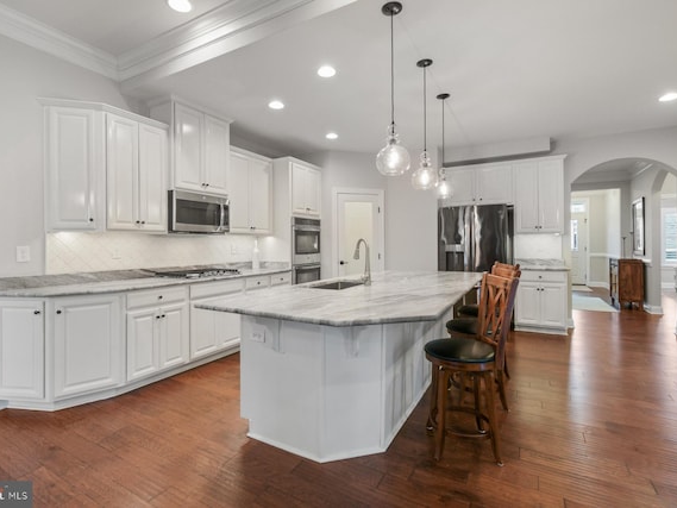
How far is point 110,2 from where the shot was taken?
8.10ft

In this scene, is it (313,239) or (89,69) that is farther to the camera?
(313,239)

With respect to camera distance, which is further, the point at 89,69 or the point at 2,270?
the point at 89,69

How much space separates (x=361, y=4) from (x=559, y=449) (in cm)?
293

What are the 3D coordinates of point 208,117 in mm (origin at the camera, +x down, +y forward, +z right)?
(-1471, 3858, -1398)

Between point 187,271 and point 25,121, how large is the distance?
6.15 feet

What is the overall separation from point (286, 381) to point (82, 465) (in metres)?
1.19

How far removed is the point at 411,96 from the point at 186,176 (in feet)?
7.91

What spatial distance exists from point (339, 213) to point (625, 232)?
21.0 ft

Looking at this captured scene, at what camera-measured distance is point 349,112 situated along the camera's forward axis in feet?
13.3

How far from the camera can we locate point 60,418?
2490mm

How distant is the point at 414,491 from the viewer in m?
1.76

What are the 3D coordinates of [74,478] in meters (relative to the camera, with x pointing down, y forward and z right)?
(1.16, 1.84, -1.37)

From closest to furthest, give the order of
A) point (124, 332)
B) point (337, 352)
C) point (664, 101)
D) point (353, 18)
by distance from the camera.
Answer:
1. point (337, 352)
2. point (353, 18)
3. point (124, 332)
4. point (664, 101)

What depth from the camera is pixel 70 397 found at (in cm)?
265

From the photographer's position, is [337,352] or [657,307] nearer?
[337,352]

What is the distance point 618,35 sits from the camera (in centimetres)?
264

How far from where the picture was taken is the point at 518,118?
4.35m

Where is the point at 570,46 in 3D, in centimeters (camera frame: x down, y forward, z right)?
(-157, 278, 176)

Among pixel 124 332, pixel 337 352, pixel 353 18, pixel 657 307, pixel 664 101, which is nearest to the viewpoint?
pixel 337 352

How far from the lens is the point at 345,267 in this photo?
6.07 meters

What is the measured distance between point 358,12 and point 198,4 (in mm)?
1140

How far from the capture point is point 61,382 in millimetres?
2575
